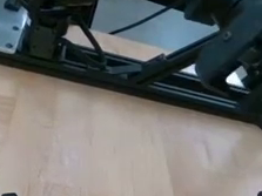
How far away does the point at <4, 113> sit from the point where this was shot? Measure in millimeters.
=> Roughly 428mm
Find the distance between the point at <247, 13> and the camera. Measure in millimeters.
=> Roughly 214mm
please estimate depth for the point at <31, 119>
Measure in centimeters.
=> Roughly 43.6cm
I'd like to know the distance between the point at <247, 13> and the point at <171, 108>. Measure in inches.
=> Roughly 13.8in
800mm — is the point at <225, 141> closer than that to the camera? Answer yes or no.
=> Yes
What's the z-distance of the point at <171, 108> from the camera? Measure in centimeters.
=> Roughly 55.8cm
